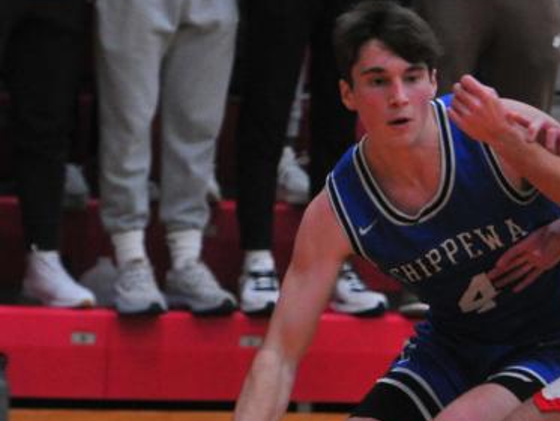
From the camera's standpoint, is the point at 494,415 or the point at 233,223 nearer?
the point at 494,415

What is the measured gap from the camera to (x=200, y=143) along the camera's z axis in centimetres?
1570

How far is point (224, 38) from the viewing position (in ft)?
51.5

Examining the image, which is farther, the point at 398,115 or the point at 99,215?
the point at 99,215

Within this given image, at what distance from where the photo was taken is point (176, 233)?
15796 mm

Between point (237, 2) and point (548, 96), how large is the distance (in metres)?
1.36

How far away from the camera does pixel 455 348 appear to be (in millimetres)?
10521

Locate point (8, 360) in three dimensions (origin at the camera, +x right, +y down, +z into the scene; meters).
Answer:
(-0.93, 0.51, 15.72)

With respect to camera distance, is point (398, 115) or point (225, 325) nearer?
point (398, 115)

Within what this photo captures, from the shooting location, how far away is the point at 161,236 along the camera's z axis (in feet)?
56.0

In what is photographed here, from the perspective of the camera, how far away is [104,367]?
15912 millimetres

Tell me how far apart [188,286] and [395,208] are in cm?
569

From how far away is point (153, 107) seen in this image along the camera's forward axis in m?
15.6

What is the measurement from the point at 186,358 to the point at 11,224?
3.71 feet

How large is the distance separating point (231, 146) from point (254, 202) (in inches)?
101

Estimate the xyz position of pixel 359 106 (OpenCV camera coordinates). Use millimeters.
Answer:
(174, -228, 10068)

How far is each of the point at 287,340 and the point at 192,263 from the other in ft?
19.5

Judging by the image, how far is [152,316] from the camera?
15802 mm

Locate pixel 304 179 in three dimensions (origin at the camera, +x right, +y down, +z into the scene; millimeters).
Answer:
(89, -114, 16991)

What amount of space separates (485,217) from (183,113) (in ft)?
18.2

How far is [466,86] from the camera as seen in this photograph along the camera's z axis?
915cm
